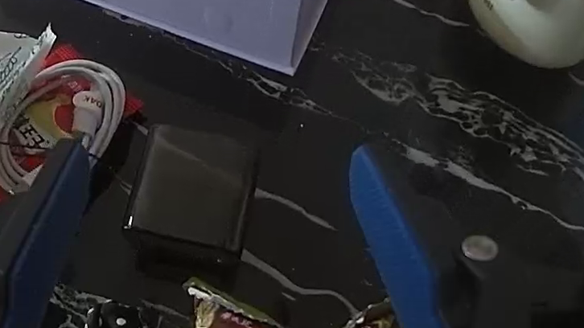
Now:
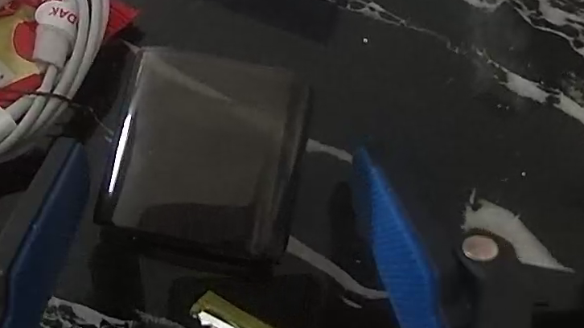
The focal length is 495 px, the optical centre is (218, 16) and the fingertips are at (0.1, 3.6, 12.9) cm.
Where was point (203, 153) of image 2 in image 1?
[192, 187]
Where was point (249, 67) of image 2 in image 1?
[219, 138]
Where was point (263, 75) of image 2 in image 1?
[228, 146]
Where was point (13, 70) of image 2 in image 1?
[55, 137]
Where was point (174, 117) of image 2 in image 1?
[168, 172]
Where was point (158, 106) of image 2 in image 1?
[157, 165]
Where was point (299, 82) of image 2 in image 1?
[252, 148]
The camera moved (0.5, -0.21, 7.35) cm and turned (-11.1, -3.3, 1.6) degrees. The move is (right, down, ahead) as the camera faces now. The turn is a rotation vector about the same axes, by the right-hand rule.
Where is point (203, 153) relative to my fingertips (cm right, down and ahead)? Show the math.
In image 1: (192, 187)
Lens distortion: too large to triangulate
Depth by eye ≈ 10.5 cm
Right of the camera = (x - centre x) * depth / focal length = (203 - 218) * 10.5 / 495 = -0.3 cm
Down from the camera = (y - centre y) * depth / focal length = (153 - 16) * 10.5 / 495 = 2.9 cm
Offset = (right, down, depth) - fingertips = (-0.3, 2.9, 10.5) - (0.1, 3.6, 12.9) = (-0.4, -0.7, -2.4) cm
Would closing now pinch that exact spot? maybe
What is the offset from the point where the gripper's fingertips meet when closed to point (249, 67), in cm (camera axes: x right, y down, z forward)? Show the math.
In image 1: (219, 138)
Lens distortion: too large to triangulate
Depth by eye ≈ 11.8 cm
Right of the camera = (x - centre x) * depth / focal length = (249 - 218) * 11.8 / 495 = 0.7 cm
Down from the camera = (y - centre y) * depth / focal length = (67 - 16) * 11.8 / 495 = 1.2 cm
Offset = (right, down, depth) - fingertips = (0.7, 1.2, 11.8) - (0.1, 3.6, 12.9) = (0.6, -2.4, -1.1) cm
Would closing now pinch that exact spot? no
